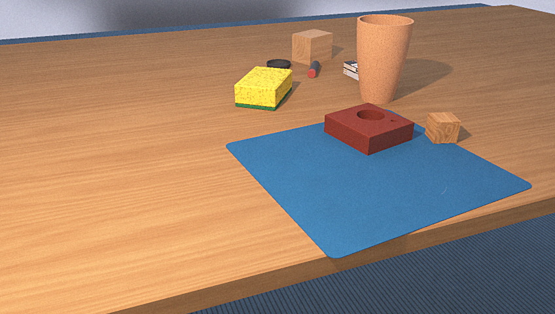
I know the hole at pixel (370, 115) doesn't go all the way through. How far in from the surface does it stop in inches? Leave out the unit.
0.6
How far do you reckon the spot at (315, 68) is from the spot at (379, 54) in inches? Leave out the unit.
8.1
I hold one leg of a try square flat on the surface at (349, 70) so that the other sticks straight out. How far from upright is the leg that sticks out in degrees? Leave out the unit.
90
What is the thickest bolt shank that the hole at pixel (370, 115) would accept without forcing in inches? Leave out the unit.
1.6
